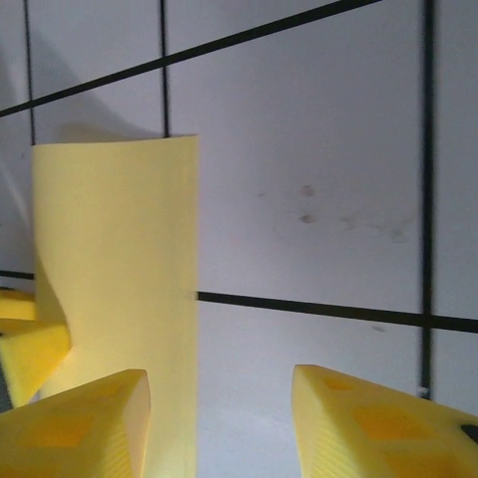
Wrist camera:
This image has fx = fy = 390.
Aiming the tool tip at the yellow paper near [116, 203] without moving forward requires 5 centimeters to the left and 0 centimeters up.
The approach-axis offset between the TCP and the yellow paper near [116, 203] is 11 centimeters.
